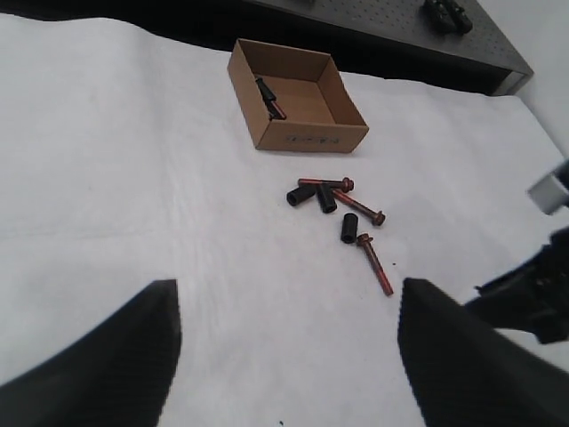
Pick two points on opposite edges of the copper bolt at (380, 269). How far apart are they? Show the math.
Actual size: about 7.4 cm
Opposite edges: (361, 234), (393, 291)
Apparent size = sqrt((393 - 361)^2 + (291 - 234)^2) = 65 px
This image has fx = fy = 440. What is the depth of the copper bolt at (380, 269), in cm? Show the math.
Distance = focal length * actual size / apparent size = 440 * 7.4 / 65 = 50.1 cm
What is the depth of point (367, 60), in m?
0.81
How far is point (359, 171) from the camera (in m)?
0.62
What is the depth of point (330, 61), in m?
0.67
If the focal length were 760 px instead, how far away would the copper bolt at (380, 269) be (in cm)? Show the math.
Distance = focal length * actual size / apparent size = 760 * 7.4 / 65 = 86.5 cm
